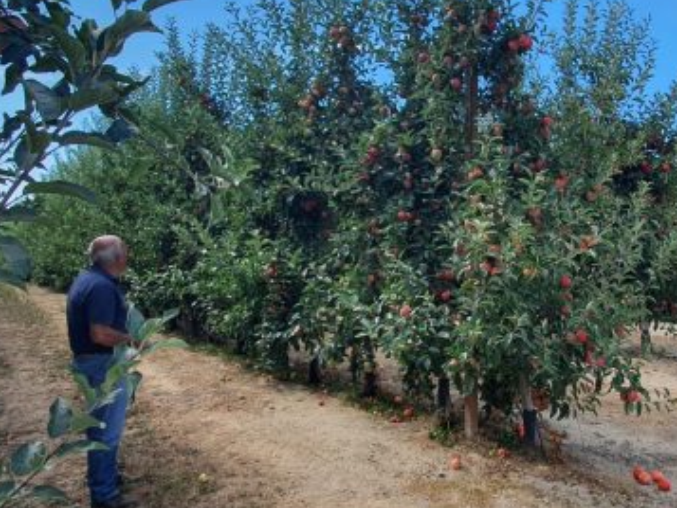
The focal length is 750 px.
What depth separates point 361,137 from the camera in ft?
20.5

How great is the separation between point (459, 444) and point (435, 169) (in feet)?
7.10

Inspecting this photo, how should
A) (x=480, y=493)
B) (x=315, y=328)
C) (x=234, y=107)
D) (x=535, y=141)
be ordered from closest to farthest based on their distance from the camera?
(x=480, y=493), (x=535, y=141), (x=315, y=328), (x=234, y=107)

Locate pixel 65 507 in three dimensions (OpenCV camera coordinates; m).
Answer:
(-1.61, 1.53, 4.89)

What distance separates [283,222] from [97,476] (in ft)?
12.3

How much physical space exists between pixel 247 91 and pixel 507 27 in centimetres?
374

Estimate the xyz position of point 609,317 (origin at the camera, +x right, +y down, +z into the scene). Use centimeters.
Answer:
(186, 44, 496)

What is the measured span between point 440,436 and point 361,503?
1.31 metres

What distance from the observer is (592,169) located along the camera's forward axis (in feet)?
22.4

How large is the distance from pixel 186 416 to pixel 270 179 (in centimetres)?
257

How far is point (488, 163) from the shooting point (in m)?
5.21

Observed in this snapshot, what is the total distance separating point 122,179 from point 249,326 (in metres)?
5.13

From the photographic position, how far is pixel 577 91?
7009mm

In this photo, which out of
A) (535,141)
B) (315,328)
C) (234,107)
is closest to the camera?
(535,141)

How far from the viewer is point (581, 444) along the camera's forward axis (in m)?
5.91

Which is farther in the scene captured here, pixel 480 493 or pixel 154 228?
pixel 154 228

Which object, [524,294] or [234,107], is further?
[234,107]

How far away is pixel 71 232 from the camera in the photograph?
53.6 ft

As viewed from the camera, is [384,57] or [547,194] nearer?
[547,194]

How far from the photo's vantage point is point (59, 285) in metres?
18.5

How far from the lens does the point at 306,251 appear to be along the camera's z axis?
25.3 ft

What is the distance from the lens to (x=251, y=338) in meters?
8.62

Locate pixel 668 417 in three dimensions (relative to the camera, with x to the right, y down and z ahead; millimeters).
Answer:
(3165, 1585, 6840)
